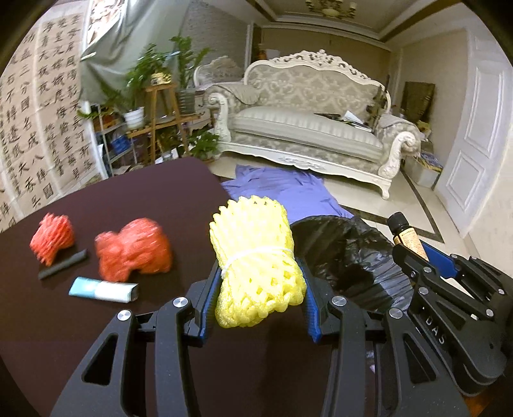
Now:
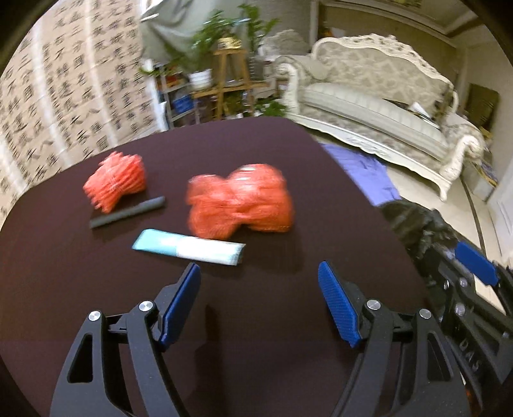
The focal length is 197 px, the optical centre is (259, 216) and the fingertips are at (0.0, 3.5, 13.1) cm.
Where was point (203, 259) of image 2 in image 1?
[111, 298]
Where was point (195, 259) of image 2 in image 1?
[107, 299]
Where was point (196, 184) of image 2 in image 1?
[99, 242]
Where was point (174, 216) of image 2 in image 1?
[94, 265]
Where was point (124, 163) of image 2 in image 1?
[55, 223]
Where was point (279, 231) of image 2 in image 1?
[162, 271]
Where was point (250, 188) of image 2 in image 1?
[132, 240]
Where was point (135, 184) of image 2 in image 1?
[65, 240]
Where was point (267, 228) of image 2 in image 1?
[152, 270]
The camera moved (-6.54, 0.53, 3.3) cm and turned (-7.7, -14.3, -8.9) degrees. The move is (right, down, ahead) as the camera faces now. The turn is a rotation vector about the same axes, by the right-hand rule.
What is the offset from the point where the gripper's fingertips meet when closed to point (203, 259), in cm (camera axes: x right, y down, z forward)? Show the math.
In image 1: (111, 298)
Lens distortion: too large to triangulate
Estimated depth ≈ 13.4 cm
Right of the camera ≈ -4.0 cm
Down from the camera ≈ 3.1 cm
Offset = (right, down, depth) - fingertips = (-4.0, 3.1, 13.4) - (0.0, 3.5, 13.1) = (-4.0, -0.4, 0.3) cm
Would closing now pinch that exact spot? maybe
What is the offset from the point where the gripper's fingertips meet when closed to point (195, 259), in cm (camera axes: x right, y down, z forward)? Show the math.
In image 1: (107, 299)
Lens distortion: too large to triangulate
Estimated depth ≈ 13.7 cm
Right of the camera ≈ -4.7 cm
Down from the camera ≈ 3.2 cm
Offset = (right, down, depth) - fingertips = (-4.7, 3.2, 13.7) - (0.0, 3.5, 13.1) = (-4.7, -0.3, 0.6) cm
Would closing now pinch that exact spot? maybe
